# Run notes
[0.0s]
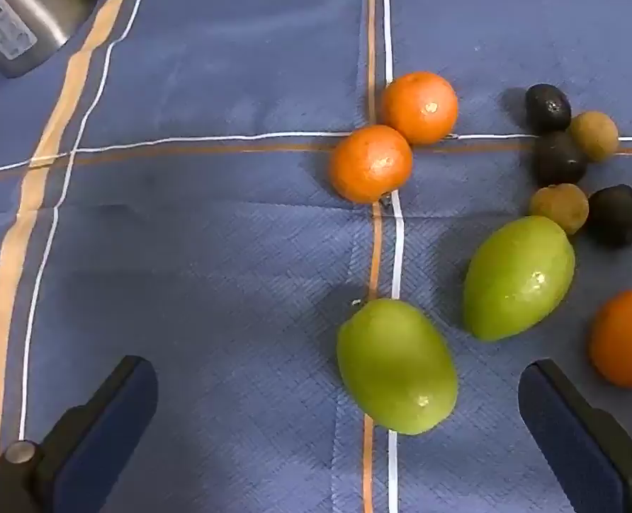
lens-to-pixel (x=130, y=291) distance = 0.206 m
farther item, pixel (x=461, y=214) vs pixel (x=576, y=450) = Pixel (x=461, y=214)
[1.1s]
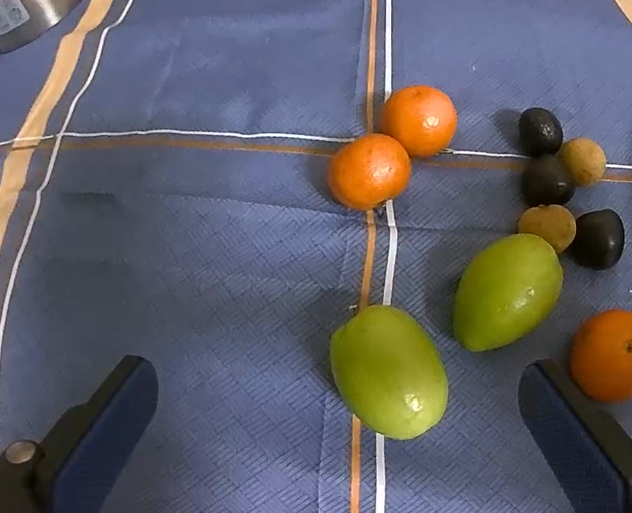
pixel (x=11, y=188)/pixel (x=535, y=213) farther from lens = Pixel (x=11, y=188)
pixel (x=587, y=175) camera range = 0.182 m
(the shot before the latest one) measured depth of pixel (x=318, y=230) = 0.198 m
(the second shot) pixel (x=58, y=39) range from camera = 0.276 m
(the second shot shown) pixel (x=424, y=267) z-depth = 0.189 m
